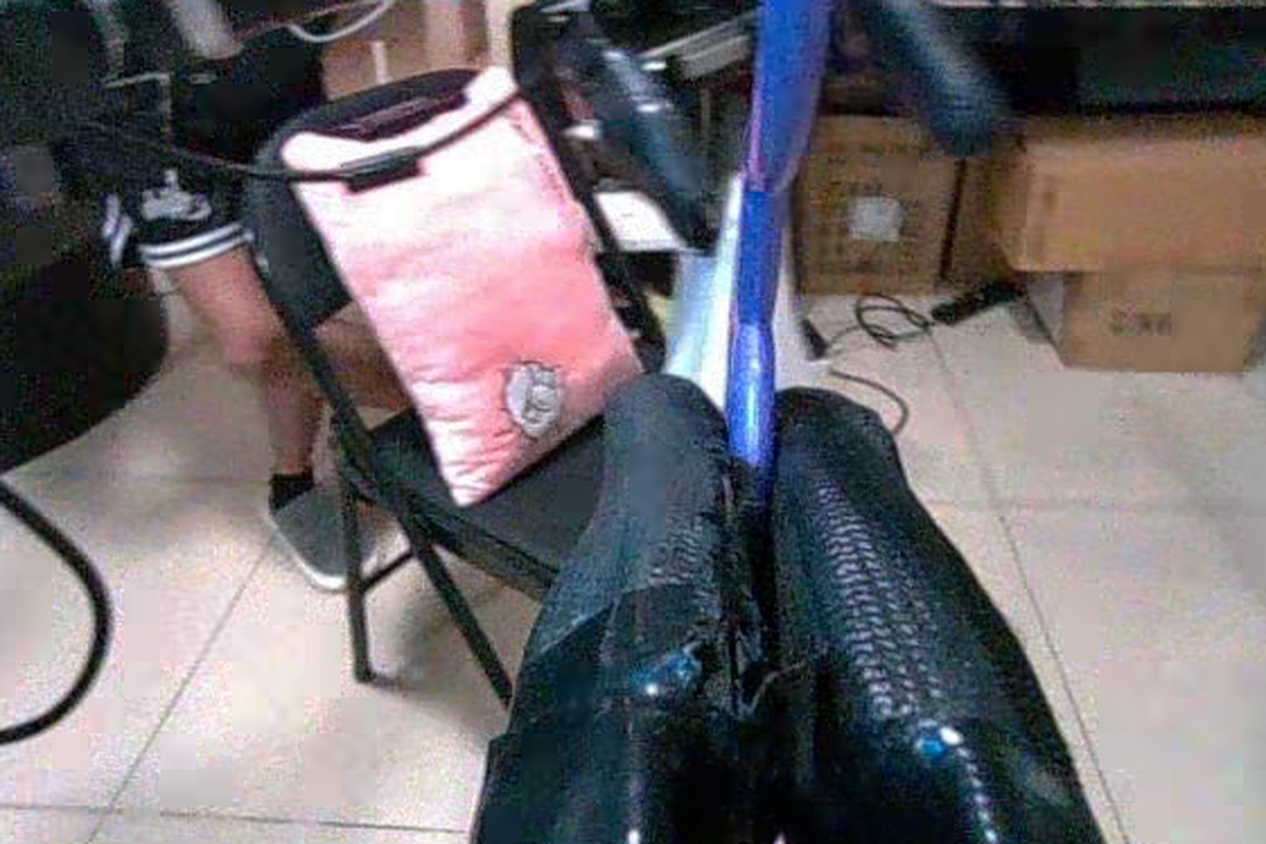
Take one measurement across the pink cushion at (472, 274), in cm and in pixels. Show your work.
Actual size: about 23.6 cm
Endpoints: (372, 326), (585, 216)
Size in the image = sqrt((585 - 372)^2 + (326 - 216)^2) = 240 px
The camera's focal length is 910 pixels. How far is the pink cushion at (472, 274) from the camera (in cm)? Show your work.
Depth = focal length * actual size / size in the image = 910 * 23.6 / 240 = 89.5 cm
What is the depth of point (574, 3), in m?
0.23
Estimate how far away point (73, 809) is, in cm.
99.3
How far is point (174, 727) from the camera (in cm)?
106.9
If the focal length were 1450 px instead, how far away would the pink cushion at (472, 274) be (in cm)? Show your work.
Depth = focal length * actual size / size in the image = 1450 * 23.6 / 240 = 142.6 cm
